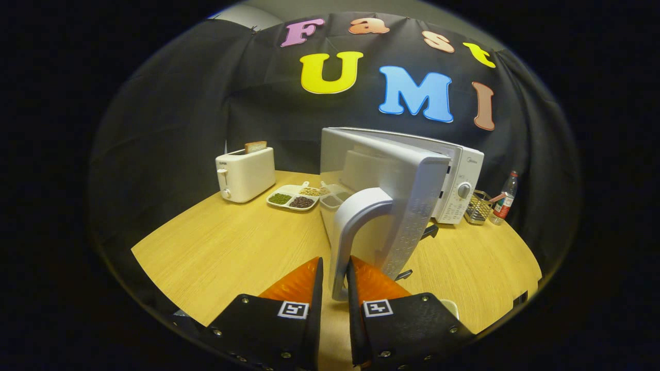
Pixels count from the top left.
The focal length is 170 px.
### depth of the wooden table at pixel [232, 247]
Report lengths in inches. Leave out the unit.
11.6

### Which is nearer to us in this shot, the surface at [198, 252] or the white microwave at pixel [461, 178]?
surface at [198, 252]

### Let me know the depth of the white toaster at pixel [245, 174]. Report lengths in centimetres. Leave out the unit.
44.6

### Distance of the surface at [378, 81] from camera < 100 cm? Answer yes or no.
Yes

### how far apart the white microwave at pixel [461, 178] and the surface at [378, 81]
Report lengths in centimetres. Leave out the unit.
61.1

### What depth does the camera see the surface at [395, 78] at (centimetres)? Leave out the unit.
55.6

